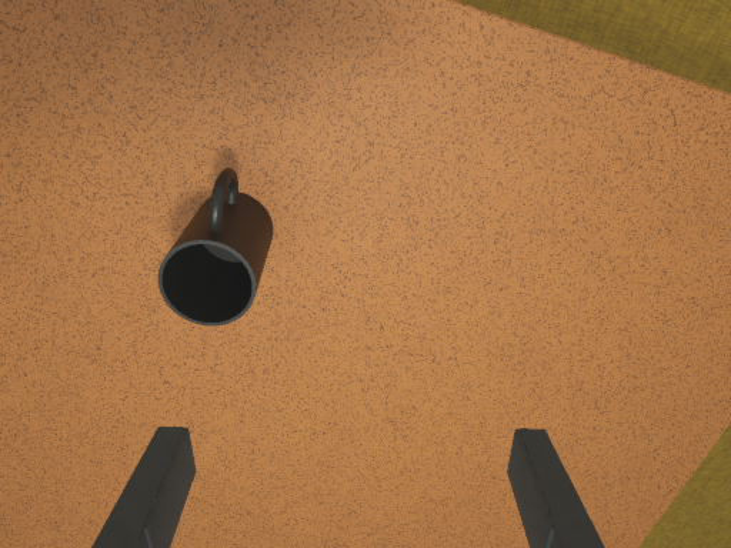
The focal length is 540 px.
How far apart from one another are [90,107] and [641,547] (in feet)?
6.74

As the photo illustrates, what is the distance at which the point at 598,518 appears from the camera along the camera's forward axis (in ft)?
2.29

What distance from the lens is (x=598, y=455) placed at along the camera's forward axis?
65.0 centimetres

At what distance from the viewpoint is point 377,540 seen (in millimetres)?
699

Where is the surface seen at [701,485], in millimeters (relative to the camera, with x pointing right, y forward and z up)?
(1045, 1680, -659)

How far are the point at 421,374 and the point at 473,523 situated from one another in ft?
0.81

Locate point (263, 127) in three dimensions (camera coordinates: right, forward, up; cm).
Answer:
(-8.8, 46.4, 12.6)

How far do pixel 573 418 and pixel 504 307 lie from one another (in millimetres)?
178

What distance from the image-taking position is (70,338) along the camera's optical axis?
21.57 inches

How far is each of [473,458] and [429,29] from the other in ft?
1.55

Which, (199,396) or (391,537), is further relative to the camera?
(391,537)

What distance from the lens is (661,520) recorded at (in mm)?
1742

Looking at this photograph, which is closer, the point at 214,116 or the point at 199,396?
the point at 214,116

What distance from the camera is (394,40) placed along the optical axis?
1.438 feet

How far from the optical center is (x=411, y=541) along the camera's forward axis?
703mm

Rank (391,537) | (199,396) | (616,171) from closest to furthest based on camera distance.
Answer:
(616,171) → (199,396) → (391,537)

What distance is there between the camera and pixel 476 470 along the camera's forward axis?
0.65 meters

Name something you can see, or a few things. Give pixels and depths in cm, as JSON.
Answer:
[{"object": "mug", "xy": [212, 270], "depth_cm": 48.6}]
